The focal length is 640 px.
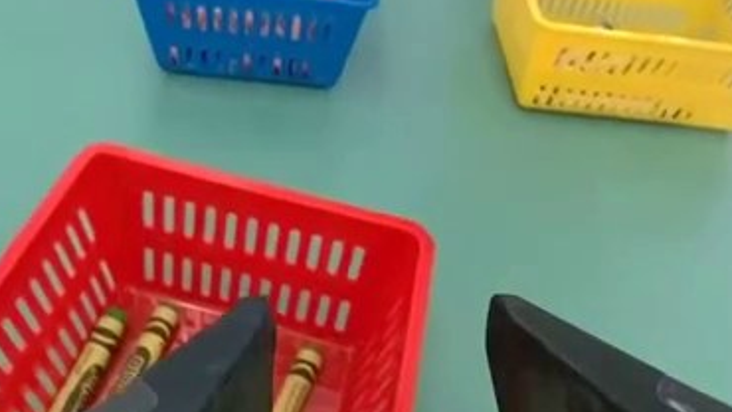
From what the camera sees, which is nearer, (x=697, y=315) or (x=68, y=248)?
(x=68, y=248)

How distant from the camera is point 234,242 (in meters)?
0.217

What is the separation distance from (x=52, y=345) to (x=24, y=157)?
0.114 metres

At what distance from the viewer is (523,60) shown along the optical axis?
1.115ft

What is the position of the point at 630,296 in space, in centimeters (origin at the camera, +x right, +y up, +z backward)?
(11.6, -4.0, -29.0)

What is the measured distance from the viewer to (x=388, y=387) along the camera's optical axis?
0.173 m

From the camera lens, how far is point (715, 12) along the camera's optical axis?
0.401 m

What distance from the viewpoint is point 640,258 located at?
1.003ft

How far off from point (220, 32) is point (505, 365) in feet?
0.825

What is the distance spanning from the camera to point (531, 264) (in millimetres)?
291

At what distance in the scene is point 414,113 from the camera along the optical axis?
0.346 metres

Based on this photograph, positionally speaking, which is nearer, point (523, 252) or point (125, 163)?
point (125, 163)

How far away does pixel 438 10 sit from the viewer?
417mm

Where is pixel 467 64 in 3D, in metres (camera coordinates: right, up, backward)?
(0.059, 0.083, -0.384)

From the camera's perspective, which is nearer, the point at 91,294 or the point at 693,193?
the point at 91,294

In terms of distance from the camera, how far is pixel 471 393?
0.244 meters

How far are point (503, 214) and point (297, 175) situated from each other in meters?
0.099

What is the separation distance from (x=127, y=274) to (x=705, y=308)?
246 mm

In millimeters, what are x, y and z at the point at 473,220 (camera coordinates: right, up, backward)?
(50, -7, -304)

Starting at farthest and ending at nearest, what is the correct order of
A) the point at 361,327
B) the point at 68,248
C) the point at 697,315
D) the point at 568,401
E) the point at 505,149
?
the point at 505,149 → the point at 697,315 → the point at 361,327 → the point at 68,248 → the point at 568,401

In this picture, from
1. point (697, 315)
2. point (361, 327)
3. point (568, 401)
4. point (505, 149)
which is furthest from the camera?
point (505, 149)

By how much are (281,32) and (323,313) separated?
0.470 ft

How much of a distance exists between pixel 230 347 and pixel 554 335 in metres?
0.044
